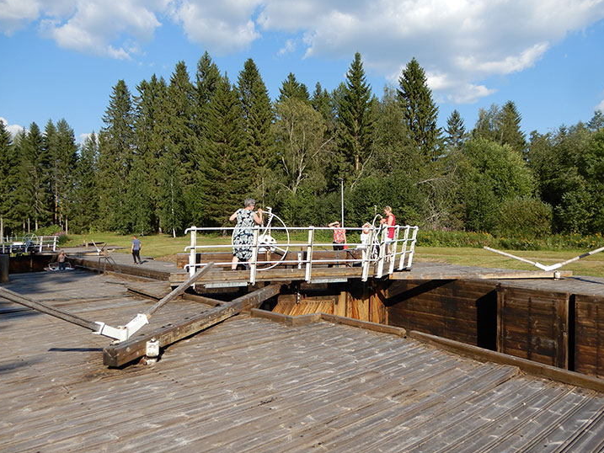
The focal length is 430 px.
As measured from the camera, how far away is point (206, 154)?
5104 centimetres

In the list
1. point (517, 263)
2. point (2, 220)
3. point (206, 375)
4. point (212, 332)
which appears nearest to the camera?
point (206, 375)

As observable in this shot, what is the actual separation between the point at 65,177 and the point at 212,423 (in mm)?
78836

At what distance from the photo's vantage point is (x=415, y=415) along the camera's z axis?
11.9 ft

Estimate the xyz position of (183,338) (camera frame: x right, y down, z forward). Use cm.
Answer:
(-165, 155, 599)

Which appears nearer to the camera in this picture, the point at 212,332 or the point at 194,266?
the point at 212,332

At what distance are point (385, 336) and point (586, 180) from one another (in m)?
46.6

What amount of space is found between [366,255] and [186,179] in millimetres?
53189

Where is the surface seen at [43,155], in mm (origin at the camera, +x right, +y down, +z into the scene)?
(-41970, -11560, 70659)

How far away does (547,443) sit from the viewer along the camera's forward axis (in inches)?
125

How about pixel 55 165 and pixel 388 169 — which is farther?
pixel 55 165

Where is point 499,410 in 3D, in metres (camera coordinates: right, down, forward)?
(1.73, 1.62, 3.71)

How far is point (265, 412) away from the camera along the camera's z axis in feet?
12.1

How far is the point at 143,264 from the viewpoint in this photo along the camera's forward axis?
21.0 meters

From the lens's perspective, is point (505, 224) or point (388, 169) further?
point (388, 169)

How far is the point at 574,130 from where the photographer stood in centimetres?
6060

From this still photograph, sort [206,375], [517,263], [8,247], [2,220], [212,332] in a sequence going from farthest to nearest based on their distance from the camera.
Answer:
[2,220]
[8,247]
[517,263]
[212,332]
[206,375]

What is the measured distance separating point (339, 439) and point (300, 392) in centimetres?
94

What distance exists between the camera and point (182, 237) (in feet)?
182

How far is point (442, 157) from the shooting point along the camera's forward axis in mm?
53478

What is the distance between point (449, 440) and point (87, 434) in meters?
2.76

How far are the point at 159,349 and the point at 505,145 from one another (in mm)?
61044

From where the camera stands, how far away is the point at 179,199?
54.7 metres
